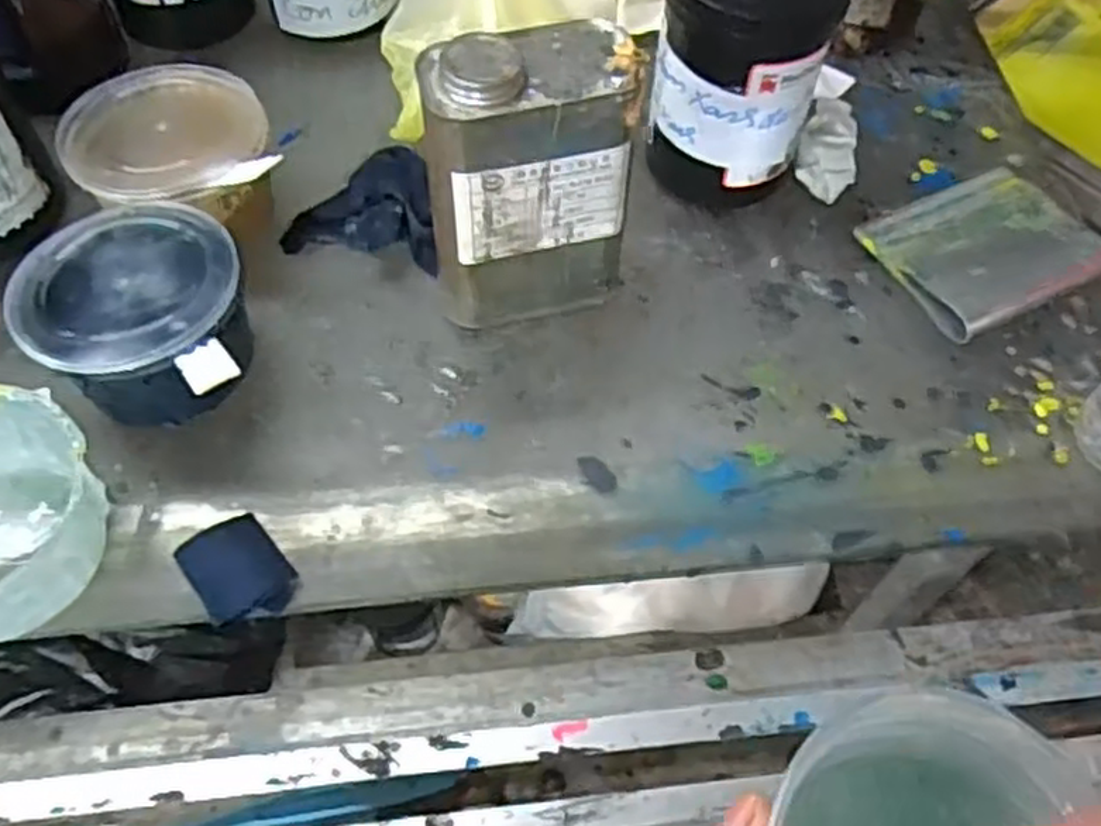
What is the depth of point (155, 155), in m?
0.558
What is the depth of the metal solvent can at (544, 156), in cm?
53.2
